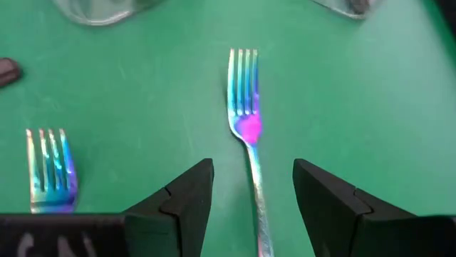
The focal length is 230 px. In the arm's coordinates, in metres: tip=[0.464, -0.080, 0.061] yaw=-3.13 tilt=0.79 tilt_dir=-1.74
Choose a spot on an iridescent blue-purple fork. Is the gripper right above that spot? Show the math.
Iridescent blue-purple fork: pixel (244, 118)
Spot straight below the gripper: (230, 188)
Offset right in the image ≈ 0.010 m
Offset up in the image ≈ 0.052 m
Image right, in the arm's axes = (cos(yaw), sin(yaw)) = (cos(-3.13), sin(-3.13)) = (-1.000, -0.012)
Image up, in the arm's axes = (-sin(yaw), cos(yaw)) = (0.012, -1.000)
Move = offset right · image right + offset up · image up = 0.010 · (-1.000, -0.012) + 0.052 · (0.012, -1.000) = (-0.009, -0.052) m
Goal = tip + move = (0.464, -0.080) + (-0.009, -0.052) = (0.455, -0.132) m
Distance to move = √((-0.009)² + (-0.052)²) = 0.053 m
Lined up (within 0.02 m)? 0.053 ≥ 0.02, so no
